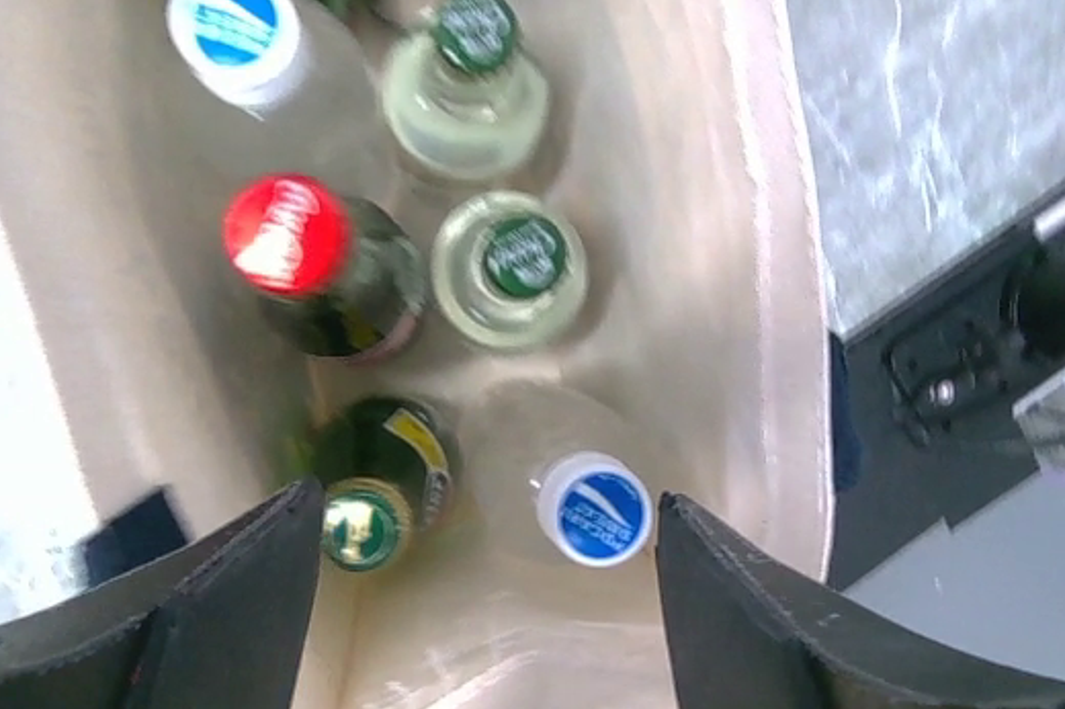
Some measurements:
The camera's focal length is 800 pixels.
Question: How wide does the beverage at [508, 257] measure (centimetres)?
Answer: 5.8 cm

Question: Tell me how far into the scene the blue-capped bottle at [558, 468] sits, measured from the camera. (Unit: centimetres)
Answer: 23.6 cm

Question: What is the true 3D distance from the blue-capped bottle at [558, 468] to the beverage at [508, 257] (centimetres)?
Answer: 7.0 cm

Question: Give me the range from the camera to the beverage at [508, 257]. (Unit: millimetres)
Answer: 255 mm

